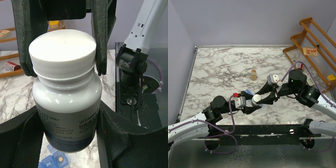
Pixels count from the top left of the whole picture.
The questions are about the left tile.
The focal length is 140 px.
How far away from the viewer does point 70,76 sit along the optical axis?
0.072 meters

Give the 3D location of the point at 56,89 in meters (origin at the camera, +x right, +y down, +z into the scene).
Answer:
(-0.016, 0.003, 0.080)

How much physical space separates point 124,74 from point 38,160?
409 millimetres

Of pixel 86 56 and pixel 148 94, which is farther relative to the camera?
pixel 148 94

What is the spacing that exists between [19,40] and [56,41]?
22mm

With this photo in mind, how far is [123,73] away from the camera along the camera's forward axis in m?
0.473

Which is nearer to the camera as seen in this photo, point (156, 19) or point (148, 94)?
point (156, 19)

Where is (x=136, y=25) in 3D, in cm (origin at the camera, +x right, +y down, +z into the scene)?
(14.8, -16.5, 39.0)

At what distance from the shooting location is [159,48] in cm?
66.3

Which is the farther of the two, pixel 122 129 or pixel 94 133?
pixel 94 133

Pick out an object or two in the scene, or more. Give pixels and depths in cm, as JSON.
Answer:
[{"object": "vitamin bottle", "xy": [66, 105], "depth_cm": 8.2}, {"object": "blue pill containers", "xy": [48, 162], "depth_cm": 31.8}]

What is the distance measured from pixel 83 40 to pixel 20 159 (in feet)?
0.252

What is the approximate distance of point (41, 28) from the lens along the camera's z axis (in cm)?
10.8

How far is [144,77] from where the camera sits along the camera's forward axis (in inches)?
21.13

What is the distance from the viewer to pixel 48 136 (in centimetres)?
11.2

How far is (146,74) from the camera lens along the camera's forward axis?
54.6 centimetres

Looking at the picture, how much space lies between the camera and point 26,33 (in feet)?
0.261

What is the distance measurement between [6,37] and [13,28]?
97 millimetres
